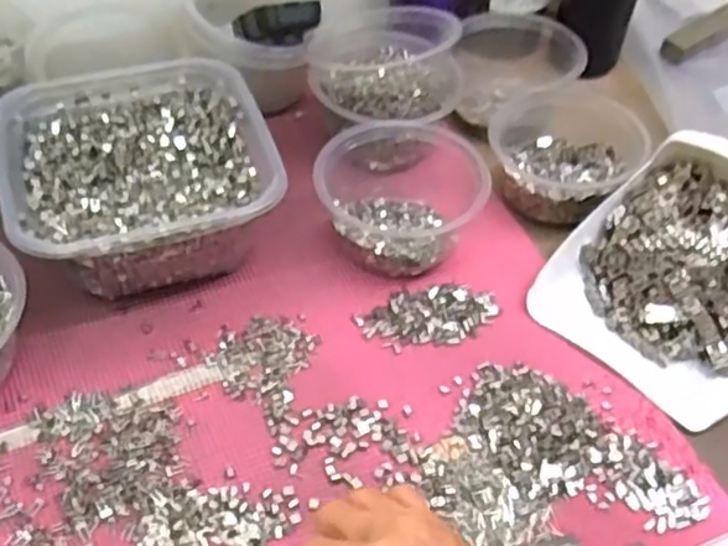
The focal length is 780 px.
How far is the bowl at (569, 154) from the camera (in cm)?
59.3
